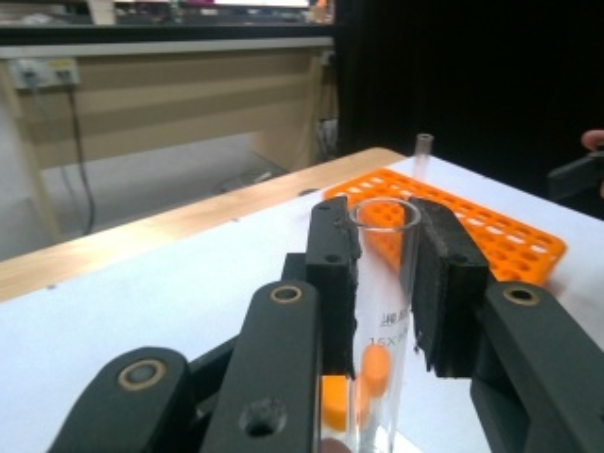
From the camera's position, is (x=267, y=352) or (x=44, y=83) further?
(x=44, y=83)

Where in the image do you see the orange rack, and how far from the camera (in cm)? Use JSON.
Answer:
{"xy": [503, 234], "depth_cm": 41.1}

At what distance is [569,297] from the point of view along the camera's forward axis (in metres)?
0.400

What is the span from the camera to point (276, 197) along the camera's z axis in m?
0.611

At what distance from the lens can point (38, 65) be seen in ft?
4.267

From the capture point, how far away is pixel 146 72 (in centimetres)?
149.7

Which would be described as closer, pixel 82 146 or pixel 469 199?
pixel 469 199

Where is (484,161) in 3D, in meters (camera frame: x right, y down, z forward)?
(0.590, -0.211, 1.280)

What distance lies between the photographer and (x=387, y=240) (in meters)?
0.086

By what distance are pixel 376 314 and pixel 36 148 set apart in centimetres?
160.7

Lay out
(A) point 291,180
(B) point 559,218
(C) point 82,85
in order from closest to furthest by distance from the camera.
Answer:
(B) point 559,218
(A) point 291,180
(C) point 82,85

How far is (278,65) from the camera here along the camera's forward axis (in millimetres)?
1795

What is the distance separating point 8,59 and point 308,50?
1.107 meters

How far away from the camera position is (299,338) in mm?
63

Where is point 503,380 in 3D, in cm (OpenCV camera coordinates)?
(3.7, 2.8, 7.2)

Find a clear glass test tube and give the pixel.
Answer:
[385, 312]

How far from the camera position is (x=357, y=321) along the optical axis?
0.298ft

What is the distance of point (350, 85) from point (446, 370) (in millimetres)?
1585

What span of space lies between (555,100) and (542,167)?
0.603ft
